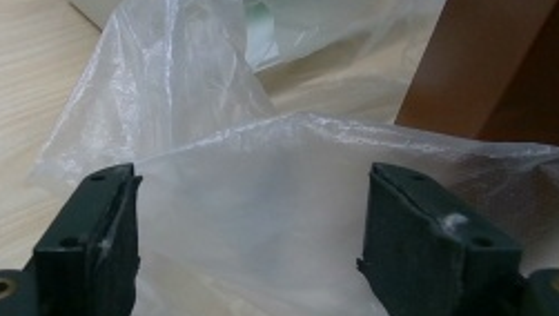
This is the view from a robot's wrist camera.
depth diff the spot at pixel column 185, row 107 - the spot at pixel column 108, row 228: 9.2 cm
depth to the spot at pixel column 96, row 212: 8.0 cm
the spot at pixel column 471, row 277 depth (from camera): 7.3 cm
